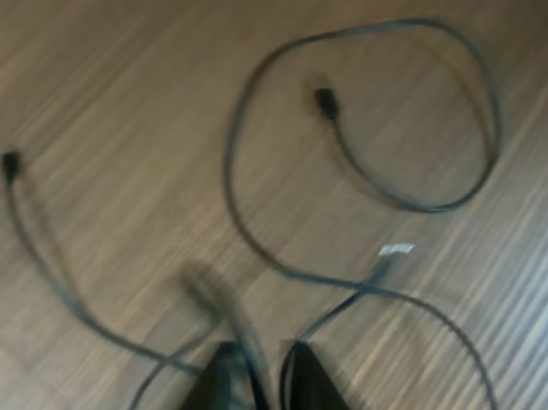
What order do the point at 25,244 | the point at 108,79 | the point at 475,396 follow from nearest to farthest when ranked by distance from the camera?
the point at 475,396 → the point at 25,244 → the point at 108,79

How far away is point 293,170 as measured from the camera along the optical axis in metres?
0.371

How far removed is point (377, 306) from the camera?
1.153 ft

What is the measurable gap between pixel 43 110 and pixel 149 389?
21.1cm

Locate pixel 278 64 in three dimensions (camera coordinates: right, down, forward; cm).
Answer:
(0.4, -10.4, 38.8)

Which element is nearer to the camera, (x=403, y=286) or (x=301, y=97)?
(x=403, y=286)

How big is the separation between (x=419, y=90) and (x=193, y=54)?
168 mm

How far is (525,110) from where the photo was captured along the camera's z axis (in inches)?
14.92

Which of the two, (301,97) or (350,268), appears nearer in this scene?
(350,268)

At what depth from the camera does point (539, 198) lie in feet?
1.199

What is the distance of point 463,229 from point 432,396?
109 millimetres

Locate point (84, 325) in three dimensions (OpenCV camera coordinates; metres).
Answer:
(-0.124, 0.079, 0.351)

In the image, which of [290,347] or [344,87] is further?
[344,87]

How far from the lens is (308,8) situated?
39.7 cm

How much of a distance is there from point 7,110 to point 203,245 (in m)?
0.179

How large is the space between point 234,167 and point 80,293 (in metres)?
0.133

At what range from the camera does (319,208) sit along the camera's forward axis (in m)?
0.365

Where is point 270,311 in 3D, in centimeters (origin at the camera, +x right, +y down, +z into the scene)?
(-0.2, 6.9, 35.1)

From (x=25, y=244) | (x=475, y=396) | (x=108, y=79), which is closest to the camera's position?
(x=475, y=396)

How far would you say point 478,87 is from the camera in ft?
1.256

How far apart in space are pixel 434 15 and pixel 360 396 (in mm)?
278

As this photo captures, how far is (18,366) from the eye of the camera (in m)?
0.346

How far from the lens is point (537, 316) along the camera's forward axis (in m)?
0.350
